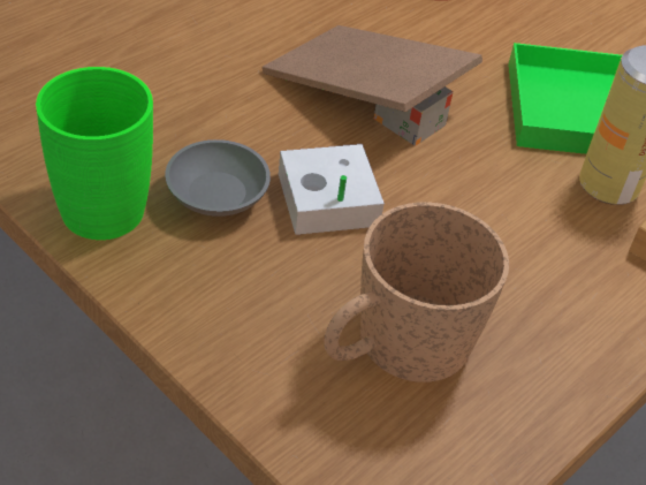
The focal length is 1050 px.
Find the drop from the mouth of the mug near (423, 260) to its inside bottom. About 0.089 m.
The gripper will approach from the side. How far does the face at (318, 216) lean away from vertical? About 1°.
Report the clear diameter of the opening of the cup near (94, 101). About 0.078 m.
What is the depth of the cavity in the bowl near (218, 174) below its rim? About 0.019 m.
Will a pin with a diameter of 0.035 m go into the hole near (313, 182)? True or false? False.
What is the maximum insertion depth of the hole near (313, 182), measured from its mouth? About 0.015 m.
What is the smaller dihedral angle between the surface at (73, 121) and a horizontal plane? About 87°.
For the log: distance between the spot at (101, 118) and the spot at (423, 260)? About 0.275 m.
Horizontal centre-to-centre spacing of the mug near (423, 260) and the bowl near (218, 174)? About 0.206 m.
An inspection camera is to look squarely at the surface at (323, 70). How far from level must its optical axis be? About 71°.
